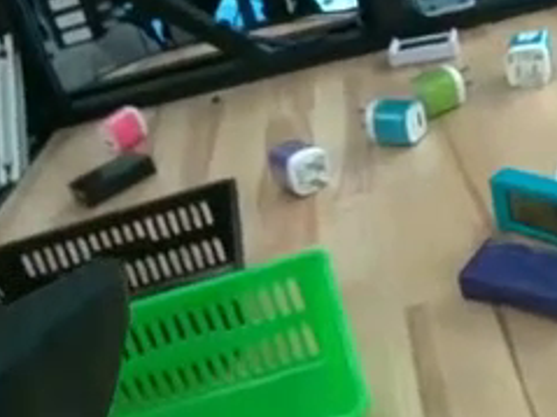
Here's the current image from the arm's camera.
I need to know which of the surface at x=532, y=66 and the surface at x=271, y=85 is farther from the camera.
surface at x=271, y=85
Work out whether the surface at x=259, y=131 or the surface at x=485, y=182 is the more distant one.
surface at x=259, y=131
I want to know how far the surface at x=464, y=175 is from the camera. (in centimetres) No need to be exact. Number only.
49
